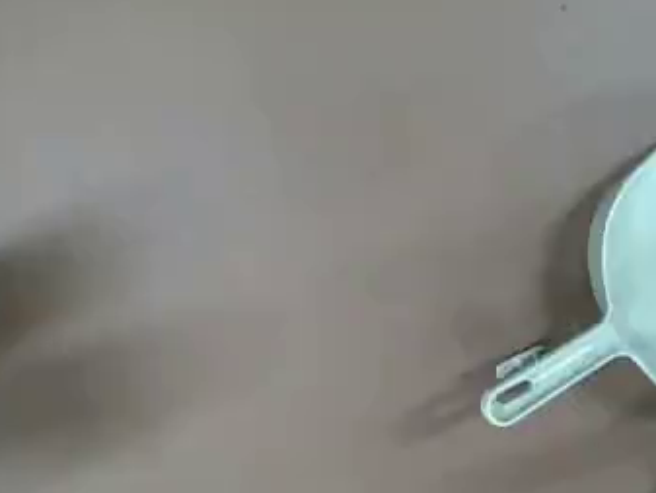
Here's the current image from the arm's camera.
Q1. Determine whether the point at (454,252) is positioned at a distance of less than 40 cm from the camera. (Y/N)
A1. N

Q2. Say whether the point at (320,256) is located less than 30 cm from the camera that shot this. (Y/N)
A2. N

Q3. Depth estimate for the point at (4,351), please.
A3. 64.6 cm

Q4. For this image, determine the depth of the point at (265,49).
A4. 63.2 cm

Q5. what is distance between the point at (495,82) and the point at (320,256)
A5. 20.4 cm

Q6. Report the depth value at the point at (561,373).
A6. 57.5 cm

